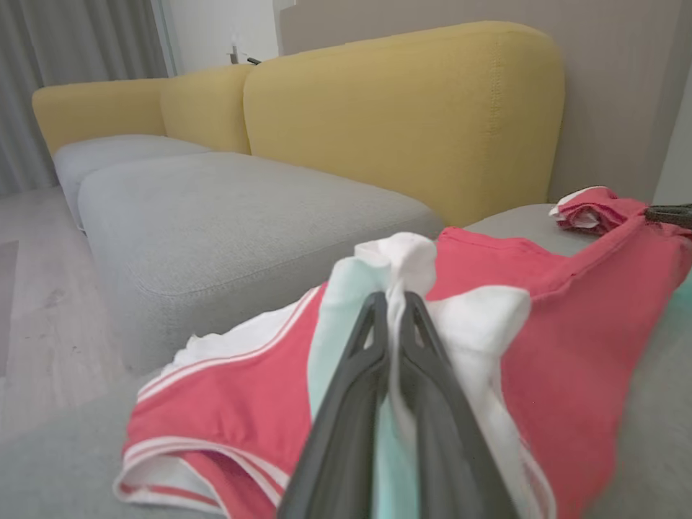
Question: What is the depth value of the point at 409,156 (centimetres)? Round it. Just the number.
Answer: 80

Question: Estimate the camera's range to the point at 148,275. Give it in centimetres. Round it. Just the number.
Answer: 50

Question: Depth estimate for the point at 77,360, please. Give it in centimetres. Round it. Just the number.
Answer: 88

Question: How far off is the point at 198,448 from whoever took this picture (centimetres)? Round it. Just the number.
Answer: 18

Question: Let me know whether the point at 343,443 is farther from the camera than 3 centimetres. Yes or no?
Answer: Yes

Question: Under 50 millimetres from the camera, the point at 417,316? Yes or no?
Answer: No

